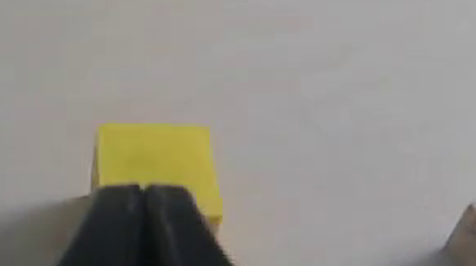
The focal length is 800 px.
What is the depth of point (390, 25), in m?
0.621
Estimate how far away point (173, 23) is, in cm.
59.4
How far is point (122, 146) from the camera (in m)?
0.417
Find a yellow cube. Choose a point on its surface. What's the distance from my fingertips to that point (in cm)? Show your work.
Where the fingertips would meet: pixel (152, 244), depth ≈ 12.0 cm
Yellow cube: pixel (142, 156), depth ≈ 41.4 cm
Ahead = object depth − fingertip depth = 41.4 − 12.0 = 29.4 cm
Right of the fingertips ≈ -0.1 cm
Down from the fingertips ≈ 3.3 cm
Distance = √(ahead² + right² + down²) = √(29.4² + (-0.1)² + 3.3²) = 29.6 cm
